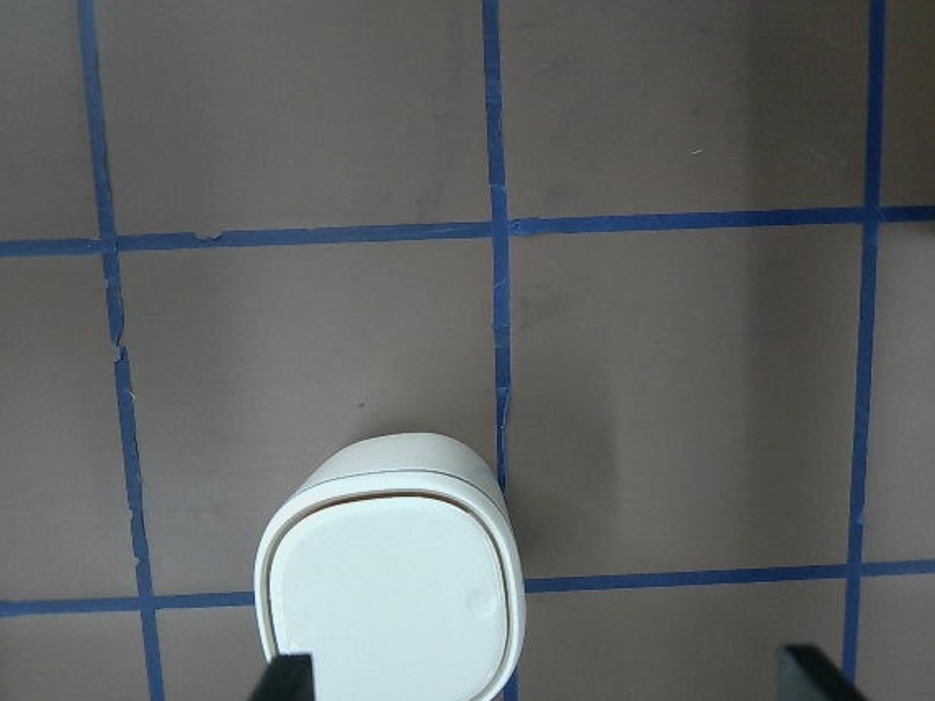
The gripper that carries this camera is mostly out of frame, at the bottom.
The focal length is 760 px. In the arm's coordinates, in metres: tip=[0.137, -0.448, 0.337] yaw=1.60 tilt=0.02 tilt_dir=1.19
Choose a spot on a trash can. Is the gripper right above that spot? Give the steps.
Trash can: at (393, 603)
Going straight down, the gripper lands at: (496, 431)
Gap right in the image ~ -0.054 m
Gap up in the image ~ -0.061 m
Image right, in the arm's axes = (cos(yaw), sin(yaw)) = (cos(1.60), sin(1.60)) = (-0.029, 1.000)
Image up, in the arm's axes = (-sin(yaw), cos(yaw)) = (-1.000, -0.029)
Move = gap right * image right + gap up * image up = -0.054 * (-0.029, 1.000) + (-0.061) * (-1.000, -0.029) = (0.063, -0.052) m
New position = tip + move = (0.137, -0.448) + (0.063, -0.052) = (0.200, -0.500) m
Distance to move = sqrt(0.063**2 + (-0.052)**2) = 0.082 m
Lined up (within 0.02 m)? 0.082 >= 0.02, so no
